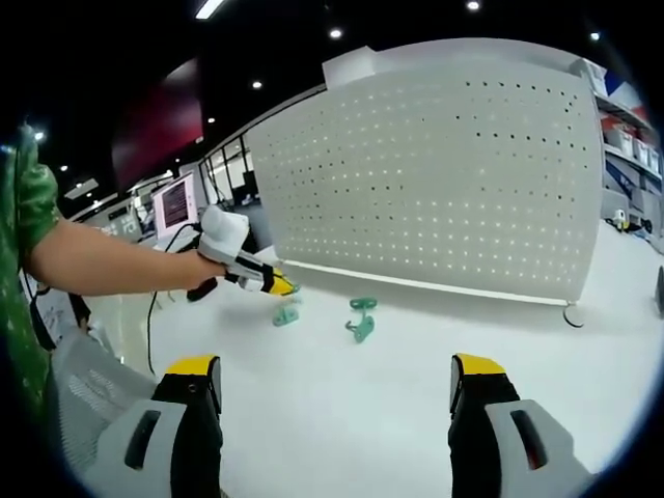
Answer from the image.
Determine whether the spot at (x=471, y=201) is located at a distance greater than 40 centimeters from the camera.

No.

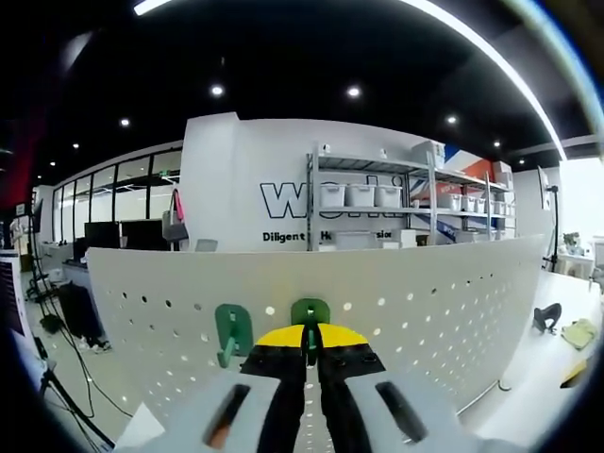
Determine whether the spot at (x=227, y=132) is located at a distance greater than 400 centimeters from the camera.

No.

